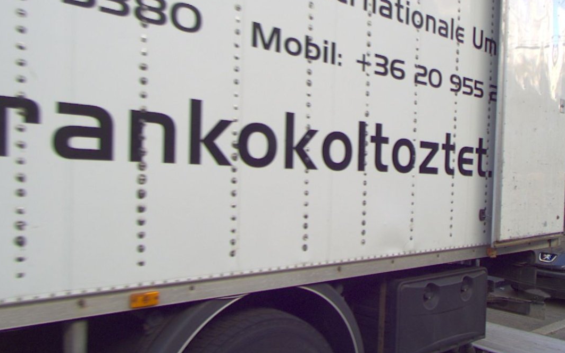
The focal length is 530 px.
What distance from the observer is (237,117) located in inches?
87.1

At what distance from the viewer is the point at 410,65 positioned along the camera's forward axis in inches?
112

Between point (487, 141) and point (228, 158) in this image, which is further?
point (487, 141)

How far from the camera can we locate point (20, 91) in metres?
1.73

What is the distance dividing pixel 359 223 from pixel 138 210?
1.19m

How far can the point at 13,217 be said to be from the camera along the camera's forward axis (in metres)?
1.77

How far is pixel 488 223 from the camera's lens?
11.5 feet

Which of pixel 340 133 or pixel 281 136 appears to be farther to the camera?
pixel 340 133

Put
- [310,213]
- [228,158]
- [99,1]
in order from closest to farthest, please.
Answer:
1. [99,1]
2. [228,158]
3. [310,213]

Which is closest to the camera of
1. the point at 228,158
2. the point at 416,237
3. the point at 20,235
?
the point at 20,235

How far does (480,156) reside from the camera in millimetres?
3471

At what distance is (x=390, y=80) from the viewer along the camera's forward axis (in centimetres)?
286

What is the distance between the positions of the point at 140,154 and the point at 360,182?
1.20 m

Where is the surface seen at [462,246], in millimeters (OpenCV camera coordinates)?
(1160, 433, 3307)

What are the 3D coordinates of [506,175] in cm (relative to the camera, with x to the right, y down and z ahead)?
(148, -1, 338)

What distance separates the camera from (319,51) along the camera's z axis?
98.8 inches

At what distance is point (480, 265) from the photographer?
468cm

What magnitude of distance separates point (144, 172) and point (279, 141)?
622mm

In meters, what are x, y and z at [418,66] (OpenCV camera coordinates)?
(0.78, -0.61, 2.99)

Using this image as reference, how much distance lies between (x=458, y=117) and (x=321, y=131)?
4.01 ft

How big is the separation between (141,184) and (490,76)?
8.30 ft

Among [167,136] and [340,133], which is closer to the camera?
[167,136]

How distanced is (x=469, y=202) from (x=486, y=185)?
27 cm
